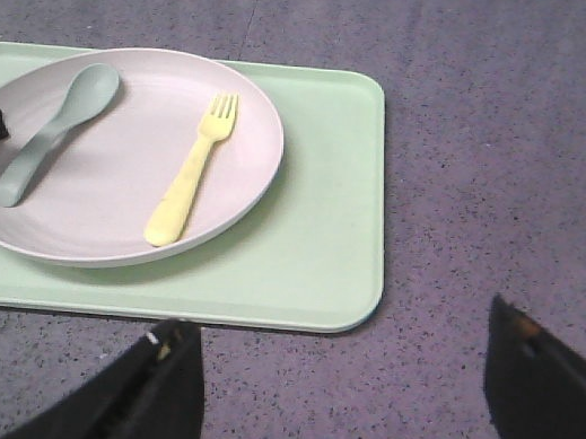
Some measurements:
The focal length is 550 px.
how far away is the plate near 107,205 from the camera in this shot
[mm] 389 millimetres
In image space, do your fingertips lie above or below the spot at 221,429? above
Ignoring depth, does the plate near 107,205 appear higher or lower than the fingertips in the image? higher
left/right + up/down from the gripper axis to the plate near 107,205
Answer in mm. left by 159 millimetres, down by 68 millimetres
